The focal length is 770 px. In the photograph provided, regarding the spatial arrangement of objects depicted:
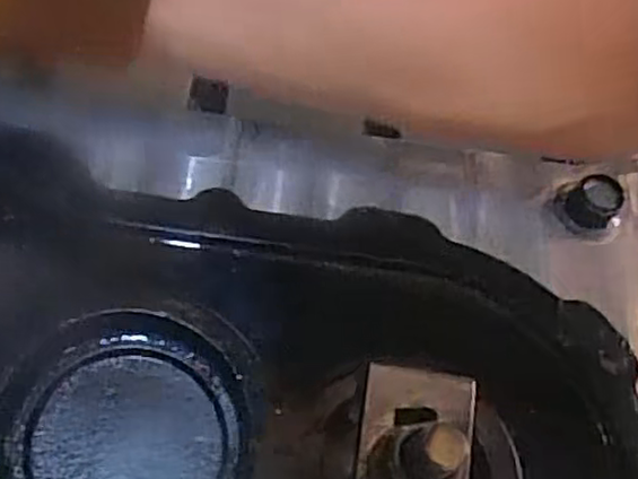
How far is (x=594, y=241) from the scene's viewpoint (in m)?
0.39

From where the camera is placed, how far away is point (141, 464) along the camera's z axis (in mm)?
296

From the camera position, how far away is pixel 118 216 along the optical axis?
311mm

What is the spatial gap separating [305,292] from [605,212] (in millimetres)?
159

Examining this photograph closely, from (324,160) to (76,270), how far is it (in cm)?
14.5

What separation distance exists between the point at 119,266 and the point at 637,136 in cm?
20.9

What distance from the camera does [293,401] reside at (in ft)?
0.96

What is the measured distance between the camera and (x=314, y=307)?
12.51 inches

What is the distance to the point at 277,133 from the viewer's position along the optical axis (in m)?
0.39

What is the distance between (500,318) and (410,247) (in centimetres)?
4.6

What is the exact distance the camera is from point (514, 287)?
32.6 centimetres

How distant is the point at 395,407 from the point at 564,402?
7.3 centimetres

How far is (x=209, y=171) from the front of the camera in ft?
1.26

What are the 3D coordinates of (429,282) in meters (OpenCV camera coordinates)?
(0.046, 0.018, 0.325)

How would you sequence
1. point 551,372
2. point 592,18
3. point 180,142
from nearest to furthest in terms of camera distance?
point 592,18 → point 551,372 → point 180,142

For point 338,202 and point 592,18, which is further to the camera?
point 338,202

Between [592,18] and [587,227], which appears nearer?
[592,18]

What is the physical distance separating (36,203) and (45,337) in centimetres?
5.3

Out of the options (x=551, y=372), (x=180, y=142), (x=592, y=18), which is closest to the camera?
(x=592, y=18)

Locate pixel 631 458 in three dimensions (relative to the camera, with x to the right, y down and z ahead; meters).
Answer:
(0.118, 0.083, 0.300)

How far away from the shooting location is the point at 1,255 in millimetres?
292

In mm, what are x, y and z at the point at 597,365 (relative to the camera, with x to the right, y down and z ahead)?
(110, 50, 316)

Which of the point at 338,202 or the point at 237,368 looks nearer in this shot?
the point at 237,368
